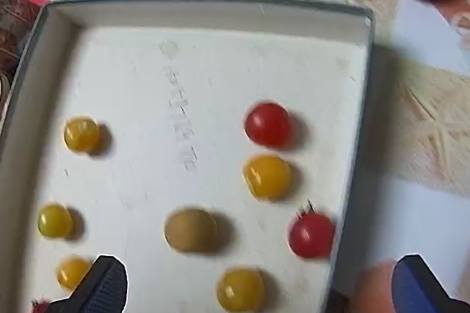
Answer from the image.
### With y growing downward, would a filter keeping objects whose y is smaller than the y of the red tomato at (269, 125) keep the yellow tomato at (269, 174)?
No

### If objects in the photo were listed from top to bottom, which of the yellow tomato at (269, 174) or the red tomato at (269, 125) would come earlier?
The red tomato

